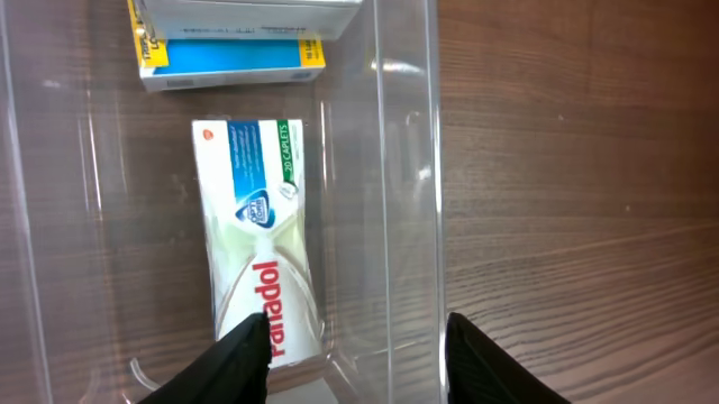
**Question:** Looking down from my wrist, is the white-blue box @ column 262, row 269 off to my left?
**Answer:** yep

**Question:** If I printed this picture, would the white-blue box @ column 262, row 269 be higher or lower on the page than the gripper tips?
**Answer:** higher

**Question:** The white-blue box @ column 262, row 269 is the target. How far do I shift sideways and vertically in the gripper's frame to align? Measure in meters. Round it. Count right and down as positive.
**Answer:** [-0.05, 0.03]

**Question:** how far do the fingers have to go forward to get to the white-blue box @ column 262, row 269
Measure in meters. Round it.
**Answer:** 0.07

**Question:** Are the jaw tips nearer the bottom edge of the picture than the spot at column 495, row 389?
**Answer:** nope

